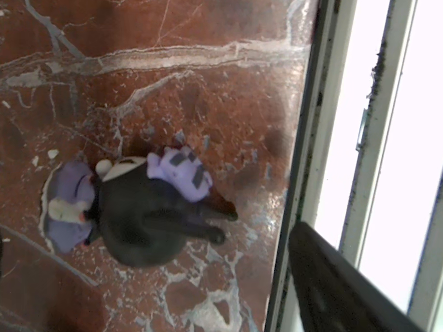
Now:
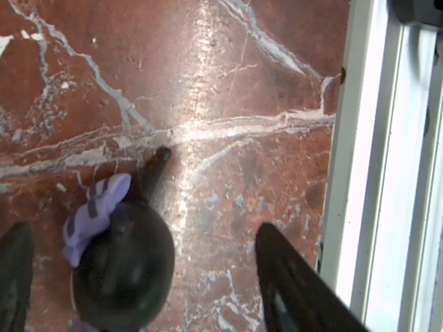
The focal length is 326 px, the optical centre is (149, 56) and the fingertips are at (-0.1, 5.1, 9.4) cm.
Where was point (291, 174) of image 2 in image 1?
[244, 114]
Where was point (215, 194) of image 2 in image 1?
[152, 126]
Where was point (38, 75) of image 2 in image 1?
out of view
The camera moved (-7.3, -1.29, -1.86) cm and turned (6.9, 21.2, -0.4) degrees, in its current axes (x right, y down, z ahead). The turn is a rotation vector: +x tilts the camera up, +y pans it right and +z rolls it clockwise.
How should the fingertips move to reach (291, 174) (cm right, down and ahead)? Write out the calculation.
Match in image 1: (244, 114)
Lens distortion: small
Corrected for the turn = (244, 114) rotated by (-6.9, -21.2, 0.4) degrees = (121, 153)
Parallax in x = 121 - 291 = -170 px
Pixels from centre = 121 - 149 = -28 px
Depth = (focal length × move right - pixels from centre × move ahead) / parallax = (326 × (-7.3) - (-28) × (-1.86)) / (-170) = (-2379.8 - 52.08) / (-170) = -2431.88 / (-170) = 14.3 cm
Right of the camera ≈ 6.2 cm
Down from the camera ≈ 4.8 cm
From the fingertips = (right, down, depth) - fingertips = (6.2, 4.8, 14.3) - (-0.1, 5.1, 9.4) = (6.3, -0.3, 4.9) cm
Between the fingers? no
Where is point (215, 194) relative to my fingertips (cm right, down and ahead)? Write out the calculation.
Match in image 1: (152, 126)
Lens distortion: small
Corrected for the turn = (152, 126) rotated by (-6.9, -21.2, 0.4) degrees = (23, 175)
Parallax in x = 23 - 215 = -192 px
Pixels from centre = 23 - 149 = -126 px
Depth = (focal length × move right - pixels from centre × move ahead) / parallax = (326 × (-7.3) - (-126) × (-1.86)) / (-192) = (-2379.8 - 234.36) / (-192) = -2614.16 / (-192) = 13.6 cm
Right of the camera ≈ 2.8 cm
Down from the camera ≈ 5.4 cm
From the fingertips = (right, down, depth) - fingertips = (2.8, 5.4, 13.6) - (-0.1, 5.1, 9.4) = (2.9, 0.3, 4.2) cm
Between the fingers? no
